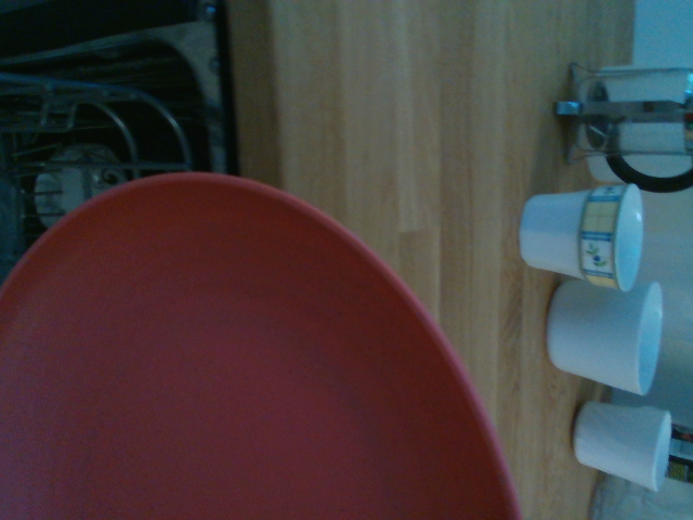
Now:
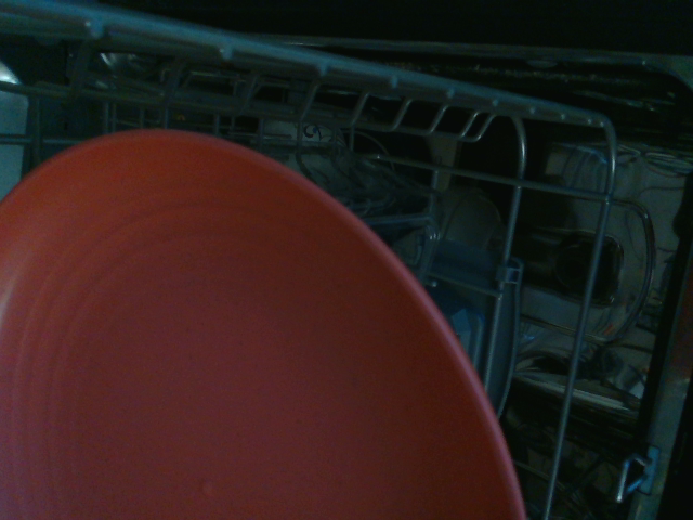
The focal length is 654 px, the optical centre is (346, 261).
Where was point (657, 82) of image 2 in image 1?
[181, 57]
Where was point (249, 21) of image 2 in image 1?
out of view
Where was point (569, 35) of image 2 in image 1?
[112, 25]
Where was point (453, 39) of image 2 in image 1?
[54, 44]
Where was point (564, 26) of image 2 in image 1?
[107, 18]
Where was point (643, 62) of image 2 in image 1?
[159, 39]
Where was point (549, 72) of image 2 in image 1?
[127, 62]
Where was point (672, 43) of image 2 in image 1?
[168, 19]
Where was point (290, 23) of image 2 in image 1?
out of view
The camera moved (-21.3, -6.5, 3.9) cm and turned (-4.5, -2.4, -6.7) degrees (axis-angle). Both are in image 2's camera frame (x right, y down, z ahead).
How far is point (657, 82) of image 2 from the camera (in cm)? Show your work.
In image 1: (181, 57)
Lens distortion: small
Without the rotation = (181, 57) rotated by (4.5, 2.4, 6.7) degrees = (234, -16)
Disparity in x = 234 - 657 = -423 px
Pixels from centre = 234 - 346 = -112 px
Depth = (focal length * move right - pixels from centre * move ahead) / disparity = (654 * (-21.3) - (-112) * 3.9) / (-423) = (-13930.2 - (-436.8)) / (-423) = -13493.4 / (-423) = 31.9 cm
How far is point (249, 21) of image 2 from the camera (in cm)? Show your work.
In image 1: out of view, so can't triangulate
Estimated depth ~ 49.3 cm
